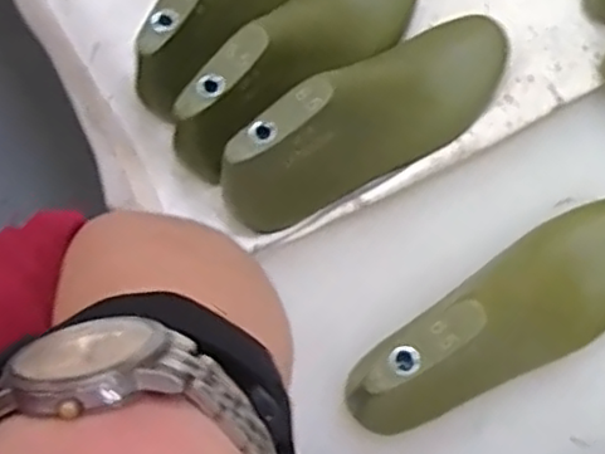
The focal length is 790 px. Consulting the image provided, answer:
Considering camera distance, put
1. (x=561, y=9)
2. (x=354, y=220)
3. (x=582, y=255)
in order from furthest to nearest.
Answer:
(x=561, y=9) → (x=354, y=220) → (x=582, y=255)

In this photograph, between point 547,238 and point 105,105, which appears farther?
point 105,105

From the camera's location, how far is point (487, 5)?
618 millimetres

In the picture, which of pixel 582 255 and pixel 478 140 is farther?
pixel 478 140

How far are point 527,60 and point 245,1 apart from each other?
0.705 feet

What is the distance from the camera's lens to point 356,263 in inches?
21.10

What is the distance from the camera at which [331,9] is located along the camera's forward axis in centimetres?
57.3

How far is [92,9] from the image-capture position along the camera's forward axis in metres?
0.616

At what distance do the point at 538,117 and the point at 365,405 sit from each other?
26.0cm

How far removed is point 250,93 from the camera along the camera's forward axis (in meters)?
0.533

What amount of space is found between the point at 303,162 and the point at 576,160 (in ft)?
0.665

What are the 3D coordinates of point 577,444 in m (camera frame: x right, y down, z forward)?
(0.177, 0.140, 0.495)

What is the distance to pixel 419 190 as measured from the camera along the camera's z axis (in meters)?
0.551

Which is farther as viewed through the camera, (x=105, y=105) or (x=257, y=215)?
(x=105, y=105)

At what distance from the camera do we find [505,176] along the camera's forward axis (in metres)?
0.555

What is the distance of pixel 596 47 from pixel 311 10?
22.6 cm

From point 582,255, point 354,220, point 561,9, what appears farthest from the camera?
point 561,9

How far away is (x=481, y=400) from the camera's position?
1.679 ft

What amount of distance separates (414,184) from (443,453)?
18.3cm

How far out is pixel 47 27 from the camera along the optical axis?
2.123ft

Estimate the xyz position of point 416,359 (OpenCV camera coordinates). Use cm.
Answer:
(6.4, 7.4, 43.9)

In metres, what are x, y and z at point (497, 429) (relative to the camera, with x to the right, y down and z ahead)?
(0.127, 0.132, 0.504)

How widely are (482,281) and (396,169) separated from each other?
113mm
